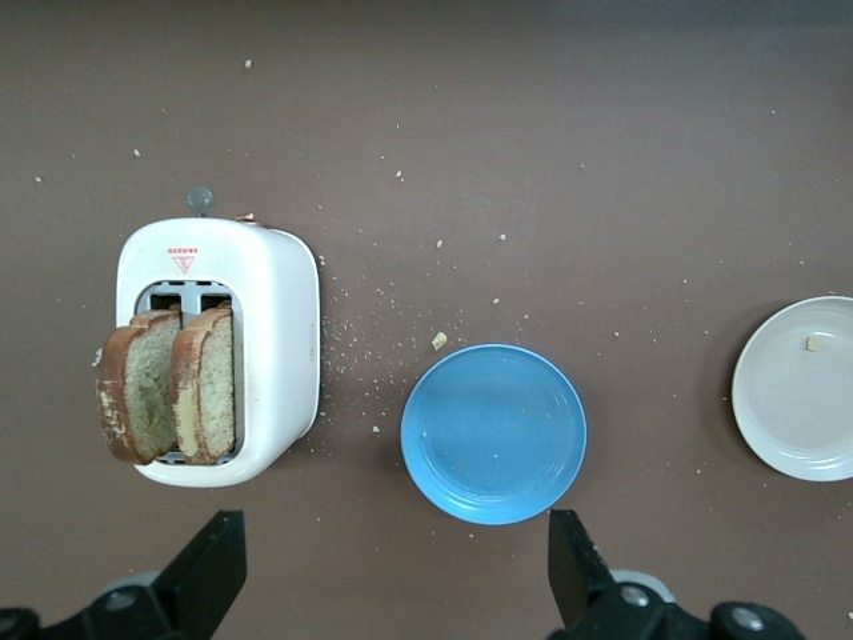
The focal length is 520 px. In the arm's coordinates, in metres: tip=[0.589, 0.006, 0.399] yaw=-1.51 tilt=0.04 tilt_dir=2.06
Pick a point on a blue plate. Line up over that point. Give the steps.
Blue plate: at (493, 436)
Going straight down, the gripper lands at: (436, 343)
Gap right in the picture ≈ 0.061 m
Gap up in the picture ≈ -0.104 m
Picture right, in the arm's axes = (cos(yaw), sin(yaw)) = (cos(-1.51), sin(-1.51)) = (0.061, -0.998)
Picture up, in the arm's axes = (-sin(yaw), cos(yaw)) = (0.998, 0.061)
Move = gap right × picture right + gap up × picture up = 0.061 × (0.061, -0.998) + (-0.104) × (0.998, 0.061) = (-0.100, -0.067) m
Goal = tip + move = (0.589, 0.006) + (-0.100, -0.067) = (0.489, -0.061) m
Distance to move = √((-0.100)² + (-0.067)²) = 0.120 m
Lined up to begin with (within 0.02 m)? 0.120 ≥ 0.02, so no
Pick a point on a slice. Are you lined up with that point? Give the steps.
Slice: at (135, 376)
Going straight down, the gripper lands at: (436, 343)
Gap right in the picture ≈ -0.202 m
Gap up in the picture ≈ 0.010 m, ignoring height (the point only appears below the landing spot because of the viewpoint)
Picture right, in the arm's axes = (cos(yaw), sin(yaw)) = (cos(-1.51), sin(-1.51)) = (0.061, -0.998)
Picture up, in the arm's axes = (-sin(yaw), cos(yaw)) = (0.998, 0.061)
Move = gap right × picture right + gap up × picture up = -0.202 × (0.061, -0.998) + 0.010 × (0.998, 0.061) = (-0.002, 0.202) m
Goal = tip + move = (0.589, 0.006) + (-0.002, 0.202) = (0.587, 0.208) m
Distance to move = √((-0.002)² + 0.202²) = 0.202 m
Lined up (within 0.02 m)? 0.202 ≥ 0.02, so no
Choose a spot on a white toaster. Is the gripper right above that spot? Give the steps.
White toaster: at (196, 263)
Going straight down, the gripper lands at: (436, 343)
Gap right in the picture ≈ -0.182 m
Gap up in the picture ≈ 0.088 m
Picture right, in the arm's axes = (cos(yaw), sin(yaw)) = (cos(-1.51), sin(-1.51)) = (0.061, -0.998)
Picture up, in the arm's axes = (-sin(yaw), cos(yaw)) = (0.998, 0.061)
Move = gap right × picture right + gap up × picture up = -0.182 × (0.061, -0.998) + 0.088 × (0.998, 0.061) = (0.077, 0.187) m
Goal = tip + move = (0.589, 0.006) + (0.077, 0.187) = (0.666, 0.193) m
Distance to move = √(0.077² + 0.187²) = 0.202 m
Lined up (within 0.02 m)? 0.202 ≥ 0.02, so no
